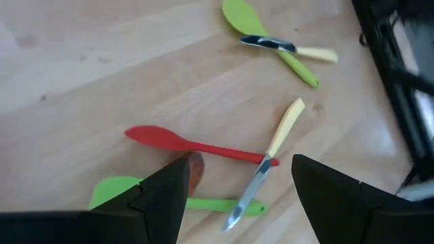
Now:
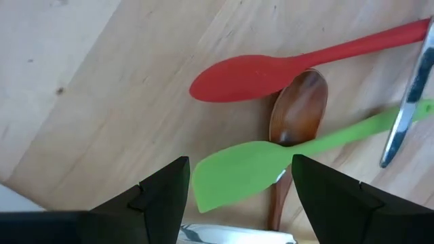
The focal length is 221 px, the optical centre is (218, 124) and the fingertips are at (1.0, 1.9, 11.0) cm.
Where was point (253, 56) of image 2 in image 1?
[169, 131]
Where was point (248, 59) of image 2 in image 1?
[166, 130]
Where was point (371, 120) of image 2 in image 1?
[227, 201]
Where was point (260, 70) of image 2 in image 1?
[168, 137]
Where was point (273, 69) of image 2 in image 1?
[175, 140]
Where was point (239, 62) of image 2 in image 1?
[160, 129]
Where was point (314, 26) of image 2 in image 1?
[210, 133]
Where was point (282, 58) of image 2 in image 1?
[183, 138]
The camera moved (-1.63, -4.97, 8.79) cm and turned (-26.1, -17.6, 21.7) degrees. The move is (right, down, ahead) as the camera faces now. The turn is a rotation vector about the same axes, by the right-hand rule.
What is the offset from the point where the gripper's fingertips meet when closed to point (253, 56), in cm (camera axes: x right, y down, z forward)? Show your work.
Match in image 1: (169, 131)
Lens distortion: small
Without the rotation = (169, 131) rotated by (26.1, 17.6, -21.7) degrees = (222, 33)
Shift in x = 222 − 253 = -31 px
Pixels from centre = 222 − 218 = 4 px
Depth = (focal length × move right − pixels from centre × move ahead) ÷ shift = (221 × (-1.63) − 4 × 8.79) ÷ (-31) = (-360.23 − 35.16) ÷ (-31) = -395.39 ÷ (-31) = 12.8 cm
Right of the camera = (x − centre x) × depth ÷ focal length = (253 − 218) × 12.8 ÷ 221 = 2.0 cm
Down from the camera = (y − centre y) × depth ÷ focal length = (56 − 124) × 12.8 ÷ 221 = -3.9 cm
Offset = (right, down, depth) − fingertips = (2.0, -3.9, 12.8) − (1.0, 1.9, 11.0) = (1.0, -5.8, 1.8) cm
Between the fingers? no
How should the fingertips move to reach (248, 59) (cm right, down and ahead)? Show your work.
Match in image 1: (166, 130)
Lens distortion: small
Without the rotation = (166, 130) rotated by (26.1, 17.6, -21.7) degrees = (219, 34)
Shift in x = 219 − 248 = -29 px
Pixels from centre = 219 − 218 = 1 px
Depth = (focal length × move right − pixels from centre × move ahead) ÷ shift = (221 × (-1.63) − 1 × 8.79) ÷ (-29) = (-360.23 − 8.79) ÷ (-29) = -369.02 ÷ (-29) = 12.7 cm
Right of the camera = (x − centre x) × depth ÷ focal length = (248 − 218) × 12.7 ÷ 221 = 1.7 cm
Down from the camera = (y − centre y) × depth ÷ focal length = (59 − 124) × 12.7 ÷ 221 = -3.7 cm
Offset = (right, down, depth) − fingertips = (1.7, -3.7, 12.7) − (1.0, 1.9, 11.0) = (0.7, -5.6, 1.7) cm
Between the fingers? no
